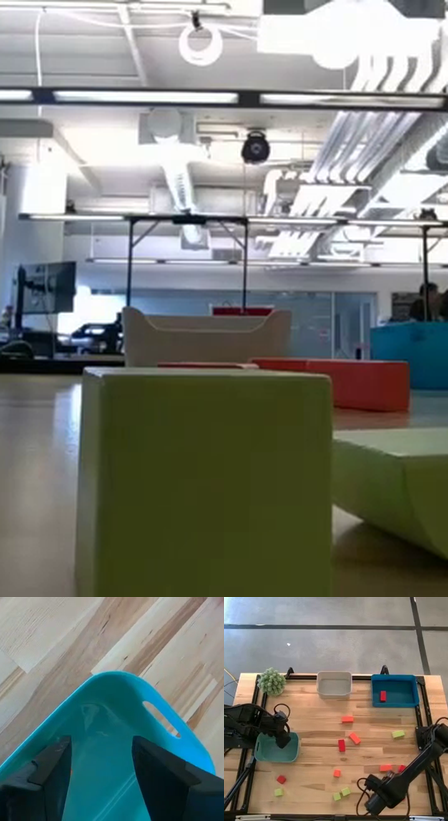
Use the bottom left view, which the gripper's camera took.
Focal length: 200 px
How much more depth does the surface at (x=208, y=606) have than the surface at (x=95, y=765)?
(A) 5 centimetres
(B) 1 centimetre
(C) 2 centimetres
A

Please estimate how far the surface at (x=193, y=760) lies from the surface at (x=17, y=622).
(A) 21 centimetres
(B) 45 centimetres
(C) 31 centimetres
A

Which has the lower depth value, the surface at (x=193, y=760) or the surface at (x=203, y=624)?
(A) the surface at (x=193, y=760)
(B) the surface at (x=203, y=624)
A

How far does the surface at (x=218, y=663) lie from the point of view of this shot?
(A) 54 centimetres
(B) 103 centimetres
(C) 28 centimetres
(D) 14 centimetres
C

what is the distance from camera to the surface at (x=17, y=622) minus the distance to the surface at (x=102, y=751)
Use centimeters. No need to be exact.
-4 centimetres

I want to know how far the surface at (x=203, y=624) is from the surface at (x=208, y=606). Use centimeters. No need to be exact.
2 centimetres

